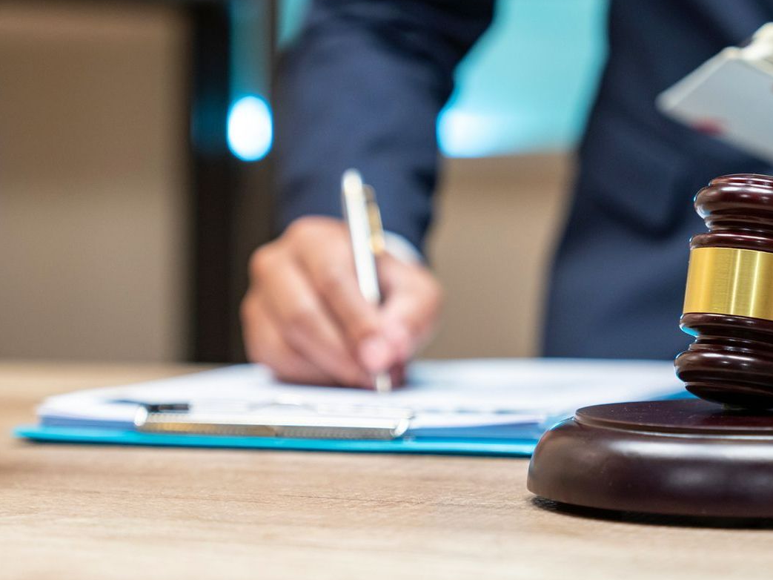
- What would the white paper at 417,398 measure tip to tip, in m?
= 0.275
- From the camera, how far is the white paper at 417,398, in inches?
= 34.7
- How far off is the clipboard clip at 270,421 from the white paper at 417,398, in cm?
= 8.4
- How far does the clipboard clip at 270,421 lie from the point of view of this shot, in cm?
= 81.7
